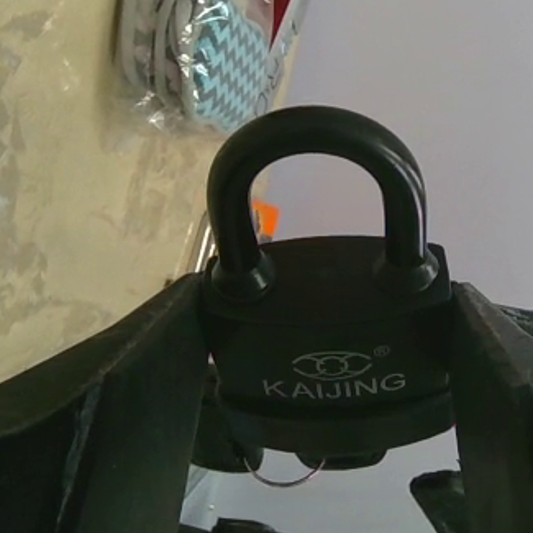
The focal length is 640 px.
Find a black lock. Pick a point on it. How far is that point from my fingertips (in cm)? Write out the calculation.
Where the fingertips would meet: at (327, 288), depth ≈ 14.8 cm
Black lock: at (325, 328), depth ≈ 12.4 cm
Ahead = object depth − fingertip depth = 12.4 − 14.8 = -2.4 cm
Right of the fingertips ≈ 0.1 cm
Down from the fingertips ≈ 0.4 cm
Distance = √(ahead² + right² + down²) = √((-2.4)² + 0.1² + 0.4²) = 2.4 cm
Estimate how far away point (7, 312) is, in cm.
33.6
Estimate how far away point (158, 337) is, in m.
0.107
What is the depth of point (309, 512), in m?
0.871
